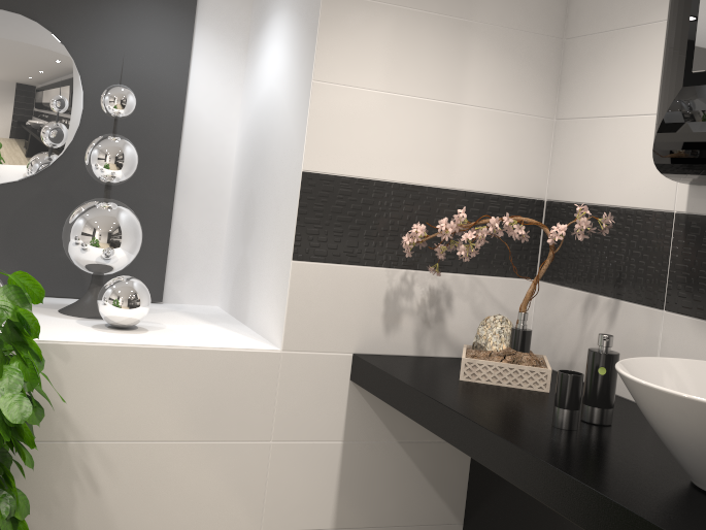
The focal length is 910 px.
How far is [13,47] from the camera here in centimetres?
318

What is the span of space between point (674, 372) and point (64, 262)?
2212 millimetres

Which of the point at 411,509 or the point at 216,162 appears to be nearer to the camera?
the point at 411,509

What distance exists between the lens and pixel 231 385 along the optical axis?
2808 millimetres

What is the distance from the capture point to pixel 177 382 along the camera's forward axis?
2745mm

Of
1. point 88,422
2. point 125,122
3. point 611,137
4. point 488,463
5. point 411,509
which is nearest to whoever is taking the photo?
point 488,463

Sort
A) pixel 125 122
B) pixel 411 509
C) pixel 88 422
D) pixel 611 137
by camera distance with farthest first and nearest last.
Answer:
pixel 125 122 → pixel 411 509 → pixel 611 137 → pixel 88 422

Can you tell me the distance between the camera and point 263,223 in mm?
3148

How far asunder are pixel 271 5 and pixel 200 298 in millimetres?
1162

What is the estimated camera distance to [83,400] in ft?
8.70

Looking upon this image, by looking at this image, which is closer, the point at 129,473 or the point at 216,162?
the point at 129,473

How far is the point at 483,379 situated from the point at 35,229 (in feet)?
5.63

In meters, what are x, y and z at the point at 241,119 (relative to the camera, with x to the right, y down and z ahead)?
(-0.43, -0.57, 3.54)

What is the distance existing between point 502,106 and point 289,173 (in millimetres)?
758

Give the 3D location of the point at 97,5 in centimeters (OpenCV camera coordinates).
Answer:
(-94, -95, 330)

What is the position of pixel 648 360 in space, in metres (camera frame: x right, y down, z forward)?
(0.67, 0.21, 2.09)

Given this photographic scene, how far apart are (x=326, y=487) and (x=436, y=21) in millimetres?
1534

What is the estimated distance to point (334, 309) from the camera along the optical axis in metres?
2.90

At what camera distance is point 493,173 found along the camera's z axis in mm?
3057

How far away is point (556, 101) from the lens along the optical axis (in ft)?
10.2

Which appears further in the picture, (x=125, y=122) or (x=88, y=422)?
(x=125, y=122)

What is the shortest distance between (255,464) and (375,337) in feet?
1.77

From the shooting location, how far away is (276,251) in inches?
117
